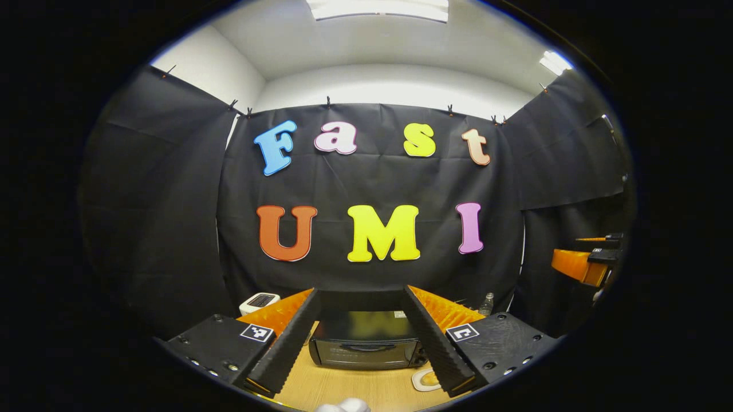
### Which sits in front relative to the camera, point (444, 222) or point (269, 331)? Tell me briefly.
Point (269, 331) is nearer the lens.

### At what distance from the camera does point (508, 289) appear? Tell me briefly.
It's about 0.765 m away.

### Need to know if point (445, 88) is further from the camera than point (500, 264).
yes

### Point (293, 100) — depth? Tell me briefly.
The camera is 1.037 m from point (293, 100).

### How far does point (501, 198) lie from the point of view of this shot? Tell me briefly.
Its depth is about 0.841 m.

